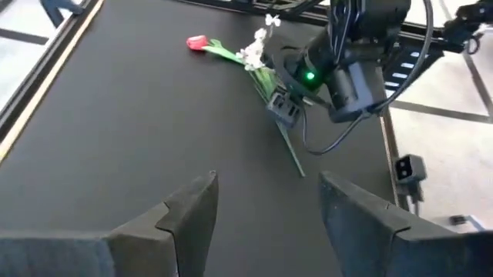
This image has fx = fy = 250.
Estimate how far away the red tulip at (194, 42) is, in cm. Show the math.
True size: about 4.7 cm
Edges: (186, 42), (207, 42)
Size in pixels = 207 - 186 = 21 px
Distance from the camera = focal length * true size / size in pixels = 250 * 4.7 / 21 = 56.0 cm
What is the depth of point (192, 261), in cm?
7.2
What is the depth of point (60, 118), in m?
0.461
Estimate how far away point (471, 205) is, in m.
1.469
